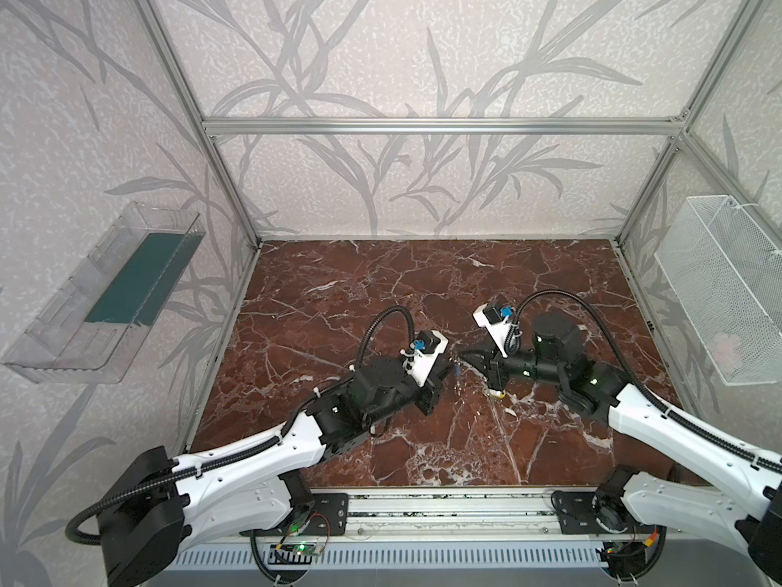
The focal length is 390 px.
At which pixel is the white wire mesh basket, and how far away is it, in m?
(755, 329), 0.771 m
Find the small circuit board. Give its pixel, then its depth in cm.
(281, 554), 73.7 cm
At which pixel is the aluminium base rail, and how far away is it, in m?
(513, 513), 0.770 m
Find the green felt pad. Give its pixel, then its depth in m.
(149, 277), 0.654 m
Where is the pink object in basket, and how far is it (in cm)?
(724, 346), 75.8 cm
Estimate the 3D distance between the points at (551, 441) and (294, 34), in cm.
103.9
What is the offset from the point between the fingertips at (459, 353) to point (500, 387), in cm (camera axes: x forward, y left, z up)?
-8.3, -6.3, -4.0
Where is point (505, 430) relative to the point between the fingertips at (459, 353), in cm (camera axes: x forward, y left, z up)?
12.3, -11.7, -19.7
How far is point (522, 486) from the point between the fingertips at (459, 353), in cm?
31.8
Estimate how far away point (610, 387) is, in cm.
55.9
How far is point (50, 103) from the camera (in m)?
0.594
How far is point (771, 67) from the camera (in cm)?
75.8
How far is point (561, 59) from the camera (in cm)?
87.0
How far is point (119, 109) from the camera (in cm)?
72.8
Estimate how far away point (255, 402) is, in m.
0.897
